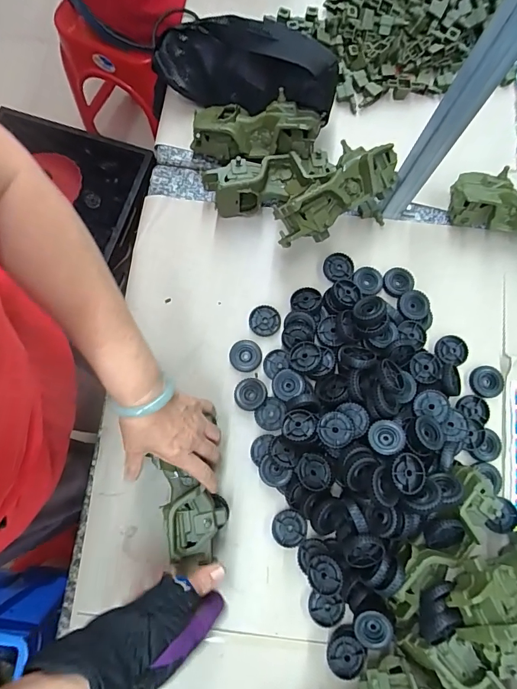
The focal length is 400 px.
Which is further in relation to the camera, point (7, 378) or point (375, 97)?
point (375, 97)

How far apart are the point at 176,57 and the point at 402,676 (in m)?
0.856

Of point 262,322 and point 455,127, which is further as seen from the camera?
point 262,322

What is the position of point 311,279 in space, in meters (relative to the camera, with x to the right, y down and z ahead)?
(0.078, -0.095, 0.583)

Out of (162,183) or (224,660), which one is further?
(162,183)

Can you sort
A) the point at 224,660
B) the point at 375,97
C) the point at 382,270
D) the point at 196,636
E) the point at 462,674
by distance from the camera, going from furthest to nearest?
the point at 375,97
the point at 382,270
the point at 224,660
the point at 462,674
the point at 196,636

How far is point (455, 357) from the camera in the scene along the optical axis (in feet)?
1.854

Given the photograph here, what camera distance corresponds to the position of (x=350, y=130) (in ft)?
2.175

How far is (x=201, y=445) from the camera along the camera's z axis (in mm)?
450

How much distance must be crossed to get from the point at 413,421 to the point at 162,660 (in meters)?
0.367

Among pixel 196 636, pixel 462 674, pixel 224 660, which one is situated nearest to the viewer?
pixel 196 636

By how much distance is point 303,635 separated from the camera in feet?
1.610

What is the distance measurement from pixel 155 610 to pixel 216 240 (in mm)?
469

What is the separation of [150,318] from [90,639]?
0.372 metres

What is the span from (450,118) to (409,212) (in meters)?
0.187

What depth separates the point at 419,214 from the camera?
0.622 metres

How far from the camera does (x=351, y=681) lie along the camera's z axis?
0.463 metres

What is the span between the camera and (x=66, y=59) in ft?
3.495

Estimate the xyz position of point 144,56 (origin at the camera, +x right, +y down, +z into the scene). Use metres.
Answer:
(-0.269, -0.677, 0.937)

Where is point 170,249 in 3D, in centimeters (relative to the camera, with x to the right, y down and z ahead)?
(-13.1, -14.3, 59.5)

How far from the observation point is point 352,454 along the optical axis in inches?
18.29

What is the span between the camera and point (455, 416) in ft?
1.691

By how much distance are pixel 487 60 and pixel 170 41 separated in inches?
17.18
